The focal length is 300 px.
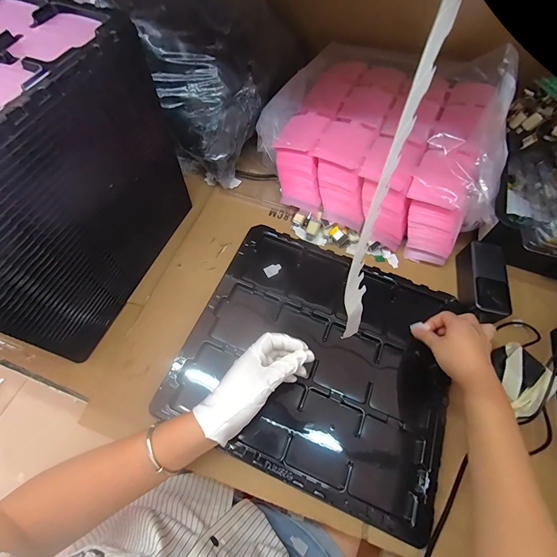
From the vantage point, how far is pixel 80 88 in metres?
0.29

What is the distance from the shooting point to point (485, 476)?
300 mm

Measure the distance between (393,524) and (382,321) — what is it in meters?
0.26

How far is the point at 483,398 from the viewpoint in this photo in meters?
0.33

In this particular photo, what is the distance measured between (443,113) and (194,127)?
0.43m

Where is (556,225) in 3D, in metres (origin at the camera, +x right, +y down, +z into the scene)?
(0.403, -0.077, 0.432)

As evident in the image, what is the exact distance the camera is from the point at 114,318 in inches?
18.65

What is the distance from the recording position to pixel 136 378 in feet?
1.40

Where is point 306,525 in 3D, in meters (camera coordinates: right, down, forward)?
(0.044, 0.394, 0.477)

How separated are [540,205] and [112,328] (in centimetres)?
70.8

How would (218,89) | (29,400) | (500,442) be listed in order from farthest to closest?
(29,400) > (218,89) > (500,442)

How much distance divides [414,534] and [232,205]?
55.2cm

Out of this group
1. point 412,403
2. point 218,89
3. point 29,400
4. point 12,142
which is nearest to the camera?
point 12,142

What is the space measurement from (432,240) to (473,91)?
10.96 inches

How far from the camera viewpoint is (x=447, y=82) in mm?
570

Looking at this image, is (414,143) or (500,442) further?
(414,143)

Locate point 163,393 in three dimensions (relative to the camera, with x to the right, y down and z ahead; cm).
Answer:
(-15.3, 15.4, 39.9)

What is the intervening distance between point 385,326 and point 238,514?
0.35 metres

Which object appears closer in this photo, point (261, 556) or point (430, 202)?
point (261, 556)

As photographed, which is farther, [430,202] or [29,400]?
[29,400]

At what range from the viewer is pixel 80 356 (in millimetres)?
434

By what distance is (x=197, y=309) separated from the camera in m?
0.47

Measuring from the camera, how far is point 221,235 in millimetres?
540
